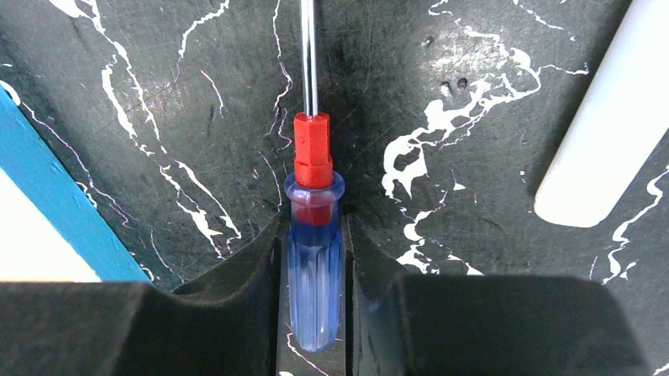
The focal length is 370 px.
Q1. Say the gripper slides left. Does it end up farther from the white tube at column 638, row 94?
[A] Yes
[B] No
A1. A

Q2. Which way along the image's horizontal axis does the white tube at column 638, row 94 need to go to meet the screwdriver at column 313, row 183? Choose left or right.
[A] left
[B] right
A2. A

